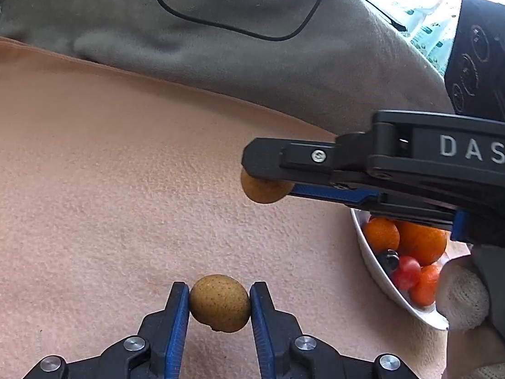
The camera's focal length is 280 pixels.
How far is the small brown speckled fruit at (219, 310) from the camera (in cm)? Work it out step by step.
True size ≈ 2.4 cm
Endpoints: (219, 274), (219, 331)
Size in pixels = 331 - 274 = 57 px
Distance = focal length · true size / size in pixels = 280 · 2.4 / 57 = 11.8 cm
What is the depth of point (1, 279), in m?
0.11
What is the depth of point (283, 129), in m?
0.30
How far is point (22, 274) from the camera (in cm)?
11.3
